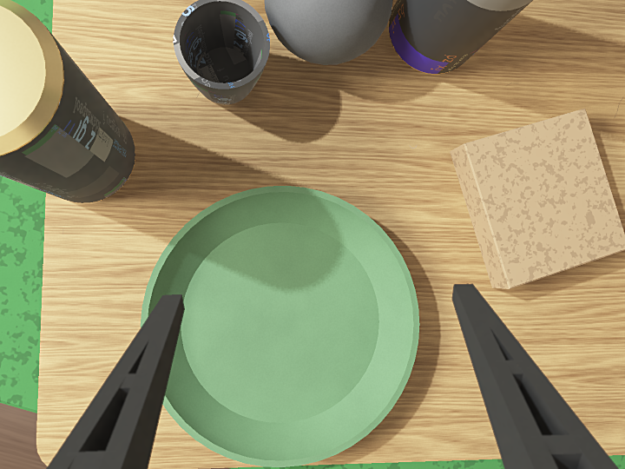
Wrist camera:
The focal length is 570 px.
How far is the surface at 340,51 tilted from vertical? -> approximately 14 degrees
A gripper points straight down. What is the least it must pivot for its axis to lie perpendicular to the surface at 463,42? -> approximately 90 degrees
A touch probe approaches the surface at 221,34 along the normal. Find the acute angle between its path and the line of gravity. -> approximately 81 degrees
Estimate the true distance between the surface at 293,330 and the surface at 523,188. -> approximately 5.9 inches
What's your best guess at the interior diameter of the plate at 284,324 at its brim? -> approximately 5.5 inches
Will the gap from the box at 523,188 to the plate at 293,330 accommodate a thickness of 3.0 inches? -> no
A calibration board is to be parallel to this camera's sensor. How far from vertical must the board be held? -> approximately 82 degrees
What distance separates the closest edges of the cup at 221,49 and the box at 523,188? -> approximately 4.5 inches
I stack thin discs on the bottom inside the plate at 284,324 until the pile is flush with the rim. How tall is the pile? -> approximately 0.6 inches
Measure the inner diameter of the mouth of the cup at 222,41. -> approximately 1.6 inches
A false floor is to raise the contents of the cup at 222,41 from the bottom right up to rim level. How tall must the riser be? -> approximately 1.7 inches
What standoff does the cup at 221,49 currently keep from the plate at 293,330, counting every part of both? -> approximately 1.9 inches
